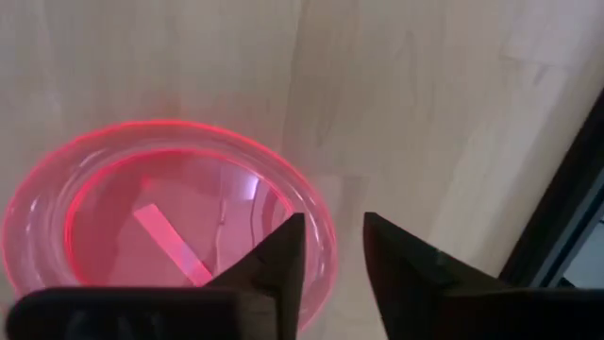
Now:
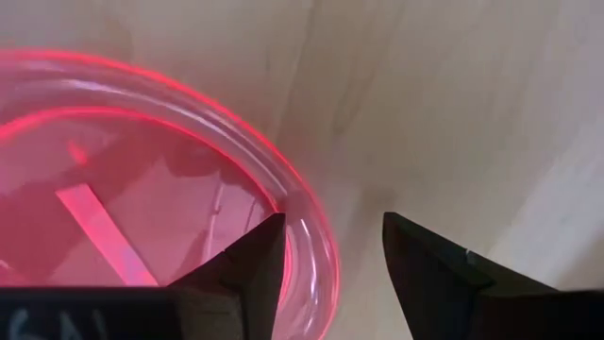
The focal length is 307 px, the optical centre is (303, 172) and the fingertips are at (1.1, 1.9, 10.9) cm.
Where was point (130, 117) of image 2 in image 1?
[181, 152]
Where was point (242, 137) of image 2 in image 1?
[260, 156]
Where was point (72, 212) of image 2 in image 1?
[144, 225]
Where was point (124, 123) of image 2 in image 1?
[177, 156]
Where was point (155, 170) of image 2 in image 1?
[202, 187]
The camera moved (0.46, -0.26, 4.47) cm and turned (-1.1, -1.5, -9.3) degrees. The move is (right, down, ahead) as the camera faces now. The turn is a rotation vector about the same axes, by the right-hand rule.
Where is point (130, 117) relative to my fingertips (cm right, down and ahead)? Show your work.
Same point in image 1: (181, 152)
Lens distortion: small
With the camera's turn undone = (181, 152) rotated by (1.1, 1.5, 9.3) degrees = (195, 128)
Disparity in x = 195 − 130 = 65 px
Pixels from centre = 195 − 303 = -108 px
Depth = (focal length × move right − pixels from centre × move ahead) / disparity = (307 × 0.46 − (-108) × 4.47) / 65 = (141.22 − (-482.76)) / 65 = 623.98 / 65 = 9.6 cm
Right of the camera = (x − centre x) × depth / focal length = (130 − 303) × 9.6 / 307 = -5.4 cm
Down from the camera = (y − centre y) × depth / focal length = (117 − 172) × 9.6 / 307 = -1.7 cm
Offset = (right, down, depth) − fingertips = (-5.4, -1.7, 9.6) − (1.1, 1.9, 10.9) = (-6.5, -3.6, -1.3) cm
Would closing now pinch that exact spot? no
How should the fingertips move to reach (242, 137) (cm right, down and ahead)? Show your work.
Same point in image 1: (260, 156)
Lens distortion: small
With the camera's turn undone = (260, 156) rotated by (1.1, 1.5, 9.3) degrees = (272, 144)
Disparity in x = 272 − 242 = 30 px
Pixels from centre = 272 − 303 = -31 px
Depth = (focal length × move right − pixels from centre × move ahead) / disparity = (307 × 0.46 − (-31) × 4.47) / 30 = (141.22 − (-138.57)) / 30 = 279.79 / 30 = 9.3 cm
Right of the camera = (x − centre x) × depth / focal length = (242 − 303) × 9.3 / 307 = -1.8 cm
Down from the camera = (y − centre y) × depth / focal length = (137 − 172) × 9.3 / 307 = -1.1 cm
Offset = (right, down, depth) − fingertips = (-1.8, -1.1, 9.3) − (1.1, 1.9, 10.9) = (-2.9, -3.0, -1.6) cm
Would closing now pinch that exact spot? no
